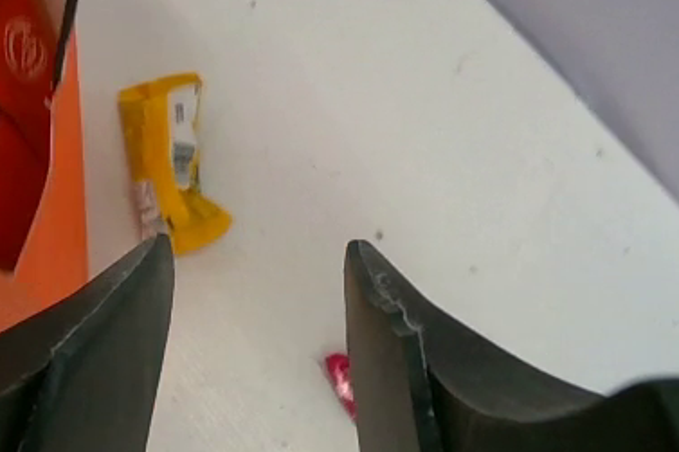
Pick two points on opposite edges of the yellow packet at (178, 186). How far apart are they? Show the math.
True span ≈ 12.2 cm
Endpoints: (155, 81), (192, 250)
Apparent span = √((192 − 155)² + (250 − 81)²) = 173 px
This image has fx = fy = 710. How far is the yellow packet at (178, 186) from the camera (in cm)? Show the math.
Depth = focal length × true span / apparent span = 710 × 12.2 / 173 = 50.1 cm
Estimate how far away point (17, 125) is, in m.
0.265
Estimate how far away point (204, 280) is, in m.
0.478
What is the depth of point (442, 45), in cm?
58.1
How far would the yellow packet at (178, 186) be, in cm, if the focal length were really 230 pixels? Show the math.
Depth = focal length × true span / apparent span = 230 × 12.2 / 173 = 16.2 cm
